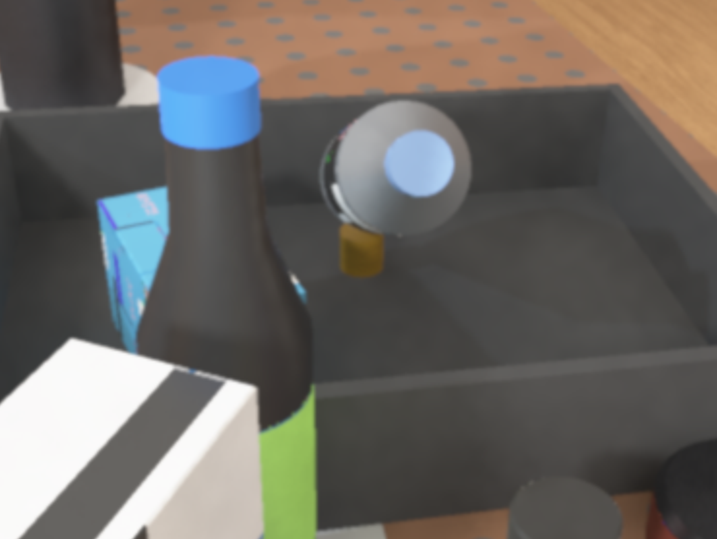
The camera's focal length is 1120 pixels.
how much deeper in the frame is pixel (x=566, y=243) than the bottle at (x=396, y=169)
[centimetres] Roughly is fine.

19 cm farther.

how much deeper in the frame is the cylinder at (x=361, y=253) than pixel (x=208, y=396)
[centimetres] Roughly is fine.

36 cm farther.

how much deeper in the frame is pixel (x=690, y=208) than pixel (x=57, y=448)
[centimetres] Roughly is fine.

34 cm farther.

how much deeper in the frame is pixel (x=14, y=295) than pixel (x=148, y=324)
[centimetres] Roughly is fine.

27 cm farther.

Tell me the distance between the camera and pixel (x=272, y=450). [centimetres] Roughly is fine.

Somewhere near 39 cm.

Please give distance of the bottle at (x=396, y=169) from the cylinder at (x=361, y=253). [centimetres] Roughly is fine.

Looks like 15 cm.

Can you estimate how far pixel (x=272, y=450) is from pixel (x=14, y=295)? [centimetres] Roughly is fine.

That's roughly 31 cm.

If I drew a straight line from pixel (x=566, y=243) to pixel (x=57, y=448), how long would it be? [centimetres] Roughly is fine.

They're about 47 cm apart.

